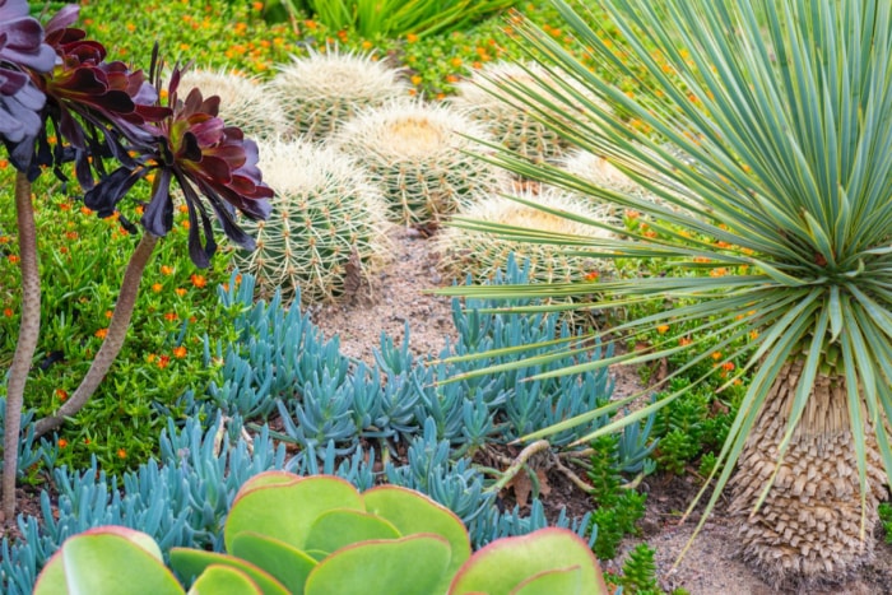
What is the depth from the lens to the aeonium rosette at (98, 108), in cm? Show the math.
Edge pixels: (77, 8), (77, 179)
True size across the line of sight ≈ 30.2 cm
Apparent size = 179 - 8 = 171 px
Focal length ≈ 980 px
Distance = focal length · true size / apparent size = 980 · 30.2 / 171 = 173.1 cm
